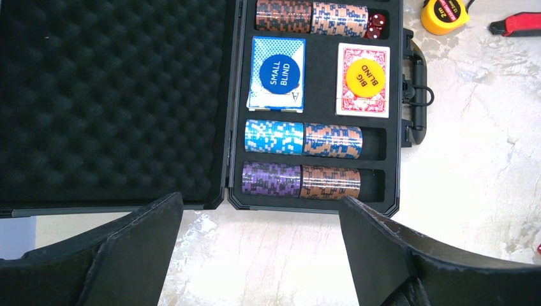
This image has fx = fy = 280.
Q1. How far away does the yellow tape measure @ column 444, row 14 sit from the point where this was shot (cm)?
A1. About 39.4 centimetres.

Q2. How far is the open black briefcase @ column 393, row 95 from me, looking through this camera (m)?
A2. 0.346 metres or so.

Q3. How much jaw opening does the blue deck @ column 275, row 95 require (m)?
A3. 0.065 metres wide.

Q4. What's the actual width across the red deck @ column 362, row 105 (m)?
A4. Around 0.063 metres, I'd say.

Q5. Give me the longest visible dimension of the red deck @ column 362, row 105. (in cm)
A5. I'd say 9.0 centimetres.

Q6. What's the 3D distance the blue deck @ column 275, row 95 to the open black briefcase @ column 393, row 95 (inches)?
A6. Approximately 5.9 inches.

